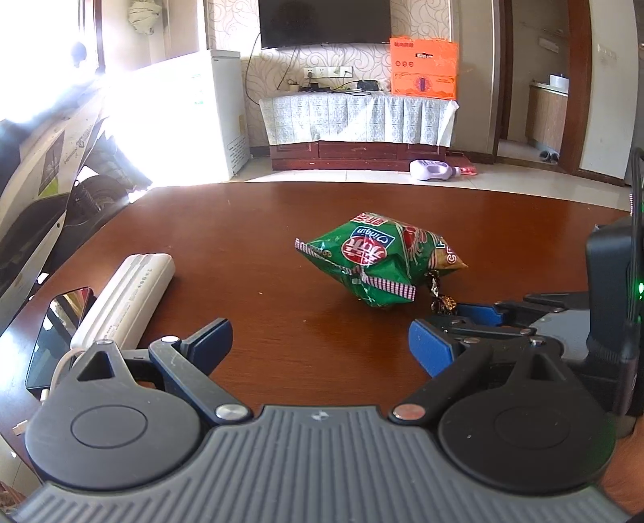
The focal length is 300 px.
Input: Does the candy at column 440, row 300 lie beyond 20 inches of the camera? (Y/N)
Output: N
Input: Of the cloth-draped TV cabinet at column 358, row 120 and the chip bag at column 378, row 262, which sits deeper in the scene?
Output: cloth-draped TV cabinet
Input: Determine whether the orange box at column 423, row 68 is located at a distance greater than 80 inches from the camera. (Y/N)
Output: N
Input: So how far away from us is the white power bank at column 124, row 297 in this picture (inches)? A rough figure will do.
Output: 9
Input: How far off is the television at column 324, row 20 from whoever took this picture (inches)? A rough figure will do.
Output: 63
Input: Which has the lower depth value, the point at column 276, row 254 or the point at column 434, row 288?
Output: point at column 434, row 288
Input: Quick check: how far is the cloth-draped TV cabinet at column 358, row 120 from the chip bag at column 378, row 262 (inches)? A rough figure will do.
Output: 66
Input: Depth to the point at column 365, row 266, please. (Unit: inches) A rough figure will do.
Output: 9
